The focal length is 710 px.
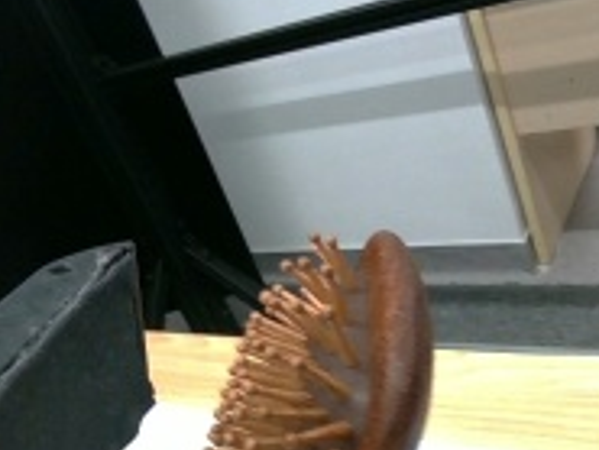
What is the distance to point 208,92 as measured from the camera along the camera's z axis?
172.9cm

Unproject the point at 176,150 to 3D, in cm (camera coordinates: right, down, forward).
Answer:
(-25.3, -15.6, 151.5)

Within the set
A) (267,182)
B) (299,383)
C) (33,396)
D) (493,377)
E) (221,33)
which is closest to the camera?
(33,396)

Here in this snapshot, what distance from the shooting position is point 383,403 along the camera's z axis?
0.445 ft

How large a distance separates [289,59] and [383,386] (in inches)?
57.89

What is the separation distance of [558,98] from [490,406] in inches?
41.27

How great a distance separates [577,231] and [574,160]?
0.21 m

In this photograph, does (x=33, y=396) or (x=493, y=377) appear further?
(x=493, y=377)

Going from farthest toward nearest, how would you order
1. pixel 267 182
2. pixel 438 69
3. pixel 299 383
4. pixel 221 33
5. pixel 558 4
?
pixel 267 182 → pixel 221 33 → pixel 438 69 → pixel 558 4 → pixel 299 383

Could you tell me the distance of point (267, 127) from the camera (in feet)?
5.54

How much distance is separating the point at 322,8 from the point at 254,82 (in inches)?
11.54

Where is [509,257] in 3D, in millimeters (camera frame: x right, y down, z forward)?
(477, 73, 1552)

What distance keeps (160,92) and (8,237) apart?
0.43 meters

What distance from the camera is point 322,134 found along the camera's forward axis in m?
1.62

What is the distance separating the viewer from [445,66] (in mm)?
1371

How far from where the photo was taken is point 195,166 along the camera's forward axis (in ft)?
4.99

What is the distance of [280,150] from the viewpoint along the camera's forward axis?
1.71 m

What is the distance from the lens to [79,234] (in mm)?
1607

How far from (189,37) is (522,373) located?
4.478 feet

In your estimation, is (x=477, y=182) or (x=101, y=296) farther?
(x=477, y=182)

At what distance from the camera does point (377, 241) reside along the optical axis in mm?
178

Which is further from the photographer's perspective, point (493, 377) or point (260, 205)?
point (260, 205)

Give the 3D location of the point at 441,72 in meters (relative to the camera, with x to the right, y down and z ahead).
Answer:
(0.286, -0.303, 1.382)
